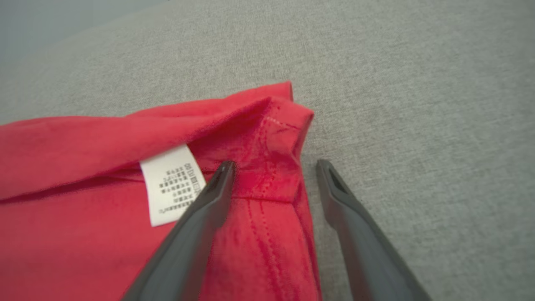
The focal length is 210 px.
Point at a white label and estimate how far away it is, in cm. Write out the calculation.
Location: (171, 183)
Edge pixels: (147, 195), (202, 173)
Size in pixels = sqrt((202 - 147)^2 + (195 - 173)^2) = 59 px
Physical size ≈ 2.9 cm
Depth = focal length * physical size / size in pixels = 210 * 2.9 / 59 = 10.3 cm
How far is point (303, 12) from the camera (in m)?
0.16
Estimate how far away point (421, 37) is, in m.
0.13
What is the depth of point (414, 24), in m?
0.13
